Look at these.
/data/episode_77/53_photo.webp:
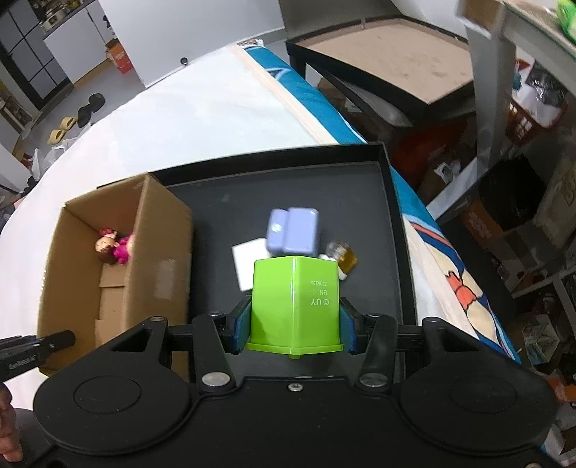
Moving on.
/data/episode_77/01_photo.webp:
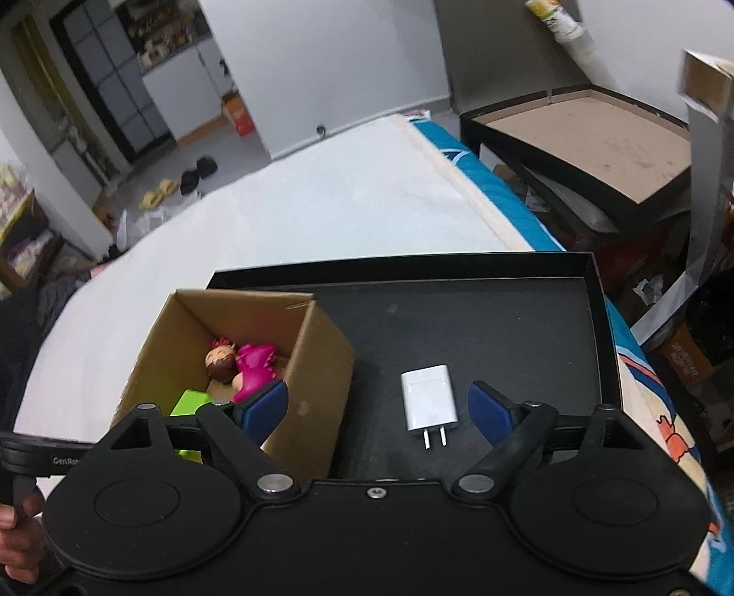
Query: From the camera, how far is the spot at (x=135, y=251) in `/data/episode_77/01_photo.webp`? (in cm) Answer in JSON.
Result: {"estimate_cm": 50.6}
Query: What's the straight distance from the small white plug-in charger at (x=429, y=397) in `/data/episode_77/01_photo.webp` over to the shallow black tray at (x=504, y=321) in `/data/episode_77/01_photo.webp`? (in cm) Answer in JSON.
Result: {"estimate_cm": 9.1}
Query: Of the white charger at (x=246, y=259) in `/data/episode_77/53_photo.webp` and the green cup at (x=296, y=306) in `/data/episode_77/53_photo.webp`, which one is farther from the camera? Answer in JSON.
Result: {"estimate": "white charger"}
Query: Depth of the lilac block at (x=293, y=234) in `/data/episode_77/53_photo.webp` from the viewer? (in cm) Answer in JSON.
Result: {"estimate_cm": 21.8}
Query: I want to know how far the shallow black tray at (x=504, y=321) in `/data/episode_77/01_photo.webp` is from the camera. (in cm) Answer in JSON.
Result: {"estimate_cm": 26.1}
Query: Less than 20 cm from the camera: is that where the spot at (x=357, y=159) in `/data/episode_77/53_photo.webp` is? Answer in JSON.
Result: {"estimate": false}
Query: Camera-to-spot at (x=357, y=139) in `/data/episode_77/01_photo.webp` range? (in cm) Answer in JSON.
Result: {"estimate_cm": 49.8}
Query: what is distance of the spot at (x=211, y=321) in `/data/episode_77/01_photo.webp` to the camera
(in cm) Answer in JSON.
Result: {"estimate_cm": 26.8}
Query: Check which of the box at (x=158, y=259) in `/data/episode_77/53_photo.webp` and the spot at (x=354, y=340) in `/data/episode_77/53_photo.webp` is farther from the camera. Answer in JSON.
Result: {"estimate": "box at (x=158, y=259) in `/data/episode_77/53_photo.webp`"}
